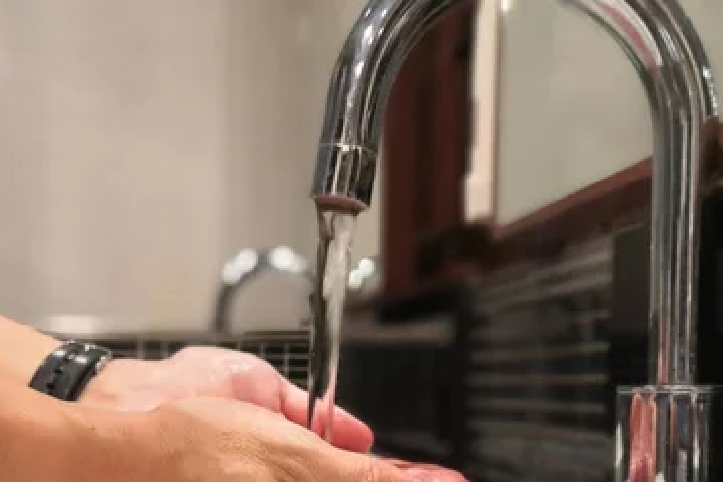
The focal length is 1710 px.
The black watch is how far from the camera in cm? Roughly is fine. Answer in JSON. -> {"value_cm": 97}
